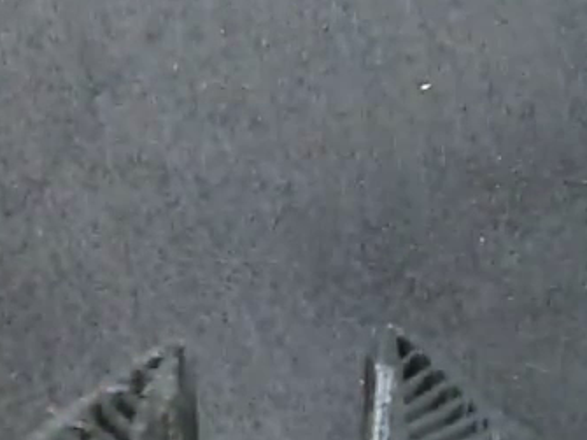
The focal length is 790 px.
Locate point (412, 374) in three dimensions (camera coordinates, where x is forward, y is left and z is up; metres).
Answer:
(0.122, -0.018, -0.024)

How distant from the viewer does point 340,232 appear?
15.9cm

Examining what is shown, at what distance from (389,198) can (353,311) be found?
0.077 ft

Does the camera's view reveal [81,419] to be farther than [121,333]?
No

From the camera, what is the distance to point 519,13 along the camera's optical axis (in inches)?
6.30

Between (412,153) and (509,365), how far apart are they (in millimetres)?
46

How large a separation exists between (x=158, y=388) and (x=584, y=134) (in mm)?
98

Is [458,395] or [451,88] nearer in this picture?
[458,395]

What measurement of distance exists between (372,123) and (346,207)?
17 millimetres

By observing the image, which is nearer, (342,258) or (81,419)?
(81,419)

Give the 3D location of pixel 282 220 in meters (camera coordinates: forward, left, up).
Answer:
(0.159, 0.002, 0.000)

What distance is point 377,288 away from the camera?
15.8 cm

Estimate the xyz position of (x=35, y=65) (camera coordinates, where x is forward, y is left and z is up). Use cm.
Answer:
(15.9, 5.2, 3.1)

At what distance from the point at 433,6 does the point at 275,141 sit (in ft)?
0.13

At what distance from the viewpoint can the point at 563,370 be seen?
15.8cm

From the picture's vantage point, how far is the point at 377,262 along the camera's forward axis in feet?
0.52

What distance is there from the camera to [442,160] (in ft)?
0.52

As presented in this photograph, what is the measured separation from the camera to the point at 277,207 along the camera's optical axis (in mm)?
159

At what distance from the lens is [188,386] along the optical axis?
12.0 centimetres

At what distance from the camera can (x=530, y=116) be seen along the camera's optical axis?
159 millimetres

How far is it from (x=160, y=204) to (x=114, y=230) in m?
0.01
